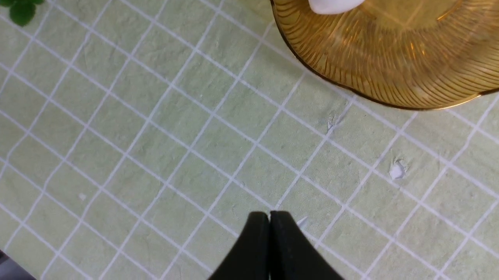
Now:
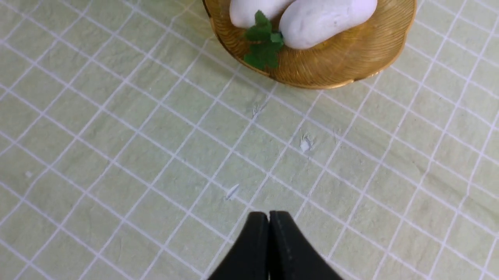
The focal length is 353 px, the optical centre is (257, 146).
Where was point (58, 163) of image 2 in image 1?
[109, 184]
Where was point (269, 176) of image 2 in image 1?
[346, 209]
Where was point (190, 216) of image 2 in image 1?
hidden
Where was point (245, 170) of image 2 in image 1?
[315, 201]
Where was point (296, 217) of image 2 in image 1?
[377, 259]
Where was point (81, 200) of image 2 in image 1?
[137, 226]
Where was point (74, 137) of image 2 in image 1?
[122, 154]
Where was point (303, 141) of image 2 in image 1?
[394, 166]
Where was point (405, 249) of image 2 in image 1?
out of view
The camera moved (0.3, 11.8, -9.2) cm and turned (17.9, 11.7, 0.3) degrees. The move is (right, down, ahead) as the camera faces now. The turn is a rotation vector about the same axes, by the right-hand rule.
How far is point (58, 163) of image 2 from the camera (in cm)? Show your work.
In image 1: (109, 184)
Lens distortion: small
With the camera's turn undone = (109, 184) rotated by (-17.9, -11.7, -0.3) degrees = (-5, 318)
Parallax in y = 318 − 163 = 155 px
Pixels from centre = 318 − 146 = 172 px
Depth = (focal length × move down − pixels from centre × move ahead) ÷ parallax = (353 × 11.8 − 172 × (-9.2)) ÷ 155 = (4165.4 − (-1582.4)) ÷ 155 = 5747.8 ÷ 155 = 37.1 cm
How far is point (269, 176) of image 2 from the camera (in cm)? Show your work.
In image 1: (346, 209)
Lens distortion: small
With the camera's turn undone = (346, 209) rotated by (-17.9, -11.7, -0.3) degrees = (278, 330)
Parallax in y = 330 − 176 = 154 px
Pixels from centre = 330 − 146 = 184 px
Depth = (focal length × move down − pixels from centre × move ahead) ÷ parallax = (353 × 11.8 − 184 × (-9.2)) ÷ 154 = (4165.4 − (-1692.8)) ÷ 154 = 5858.2 ÷ 154 = 38.0 cm
